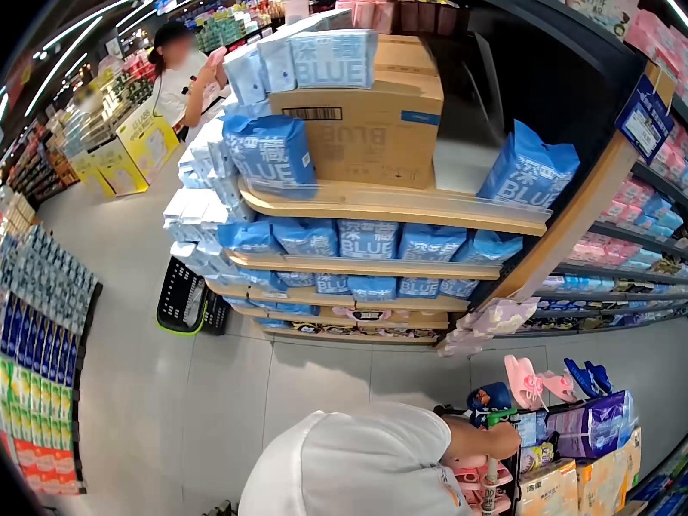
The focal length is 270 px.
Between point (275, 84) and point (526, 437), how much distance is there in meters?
1.074

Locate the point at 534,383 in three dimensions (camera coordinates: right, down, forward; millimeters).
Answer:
(614, 412, 622)

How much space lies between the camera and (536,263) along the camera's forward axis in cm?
48.8

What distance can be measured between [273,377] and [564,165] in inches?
65.06

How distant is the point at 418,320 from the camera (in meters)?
1.175

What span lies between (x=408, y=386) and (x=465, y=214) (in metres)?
1.191

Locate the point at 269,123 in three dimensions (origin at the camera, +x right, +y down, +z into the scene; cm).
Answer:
(-11.5, -20.0, 34.6)

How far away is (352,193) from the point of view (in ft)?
1.463

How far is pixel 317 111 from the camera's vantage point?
1.213ft

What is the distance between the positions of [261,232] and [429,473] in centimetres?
55.8

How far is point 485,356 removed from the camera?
4.731 ft

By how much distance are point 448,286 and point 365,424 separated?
0.744m

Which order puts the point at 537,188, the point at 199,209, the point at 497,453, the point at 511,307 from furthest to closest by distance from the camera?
the point at 199,209 > the point at 511,307 > the point at 497,453 > the point at 537,188

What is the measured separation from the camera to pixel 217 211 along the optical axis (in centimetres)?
68.1

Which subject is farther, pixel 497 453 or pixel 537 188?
pixel 497 453

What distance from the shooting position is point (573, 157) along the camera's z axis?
29.0 centimetres

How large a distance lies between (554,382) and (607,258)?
512mm

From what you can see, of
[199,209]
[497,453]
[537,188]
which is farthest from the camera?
[199,209]

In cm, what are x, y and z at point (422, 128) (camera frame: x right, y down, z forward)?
(11.7, -20.3, 36.2)

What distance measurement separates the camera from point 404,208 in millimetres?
483

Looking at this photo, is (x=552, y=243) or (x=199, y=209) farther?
(x=199, y=209)

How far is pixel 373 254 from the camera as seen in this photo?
2.156ft
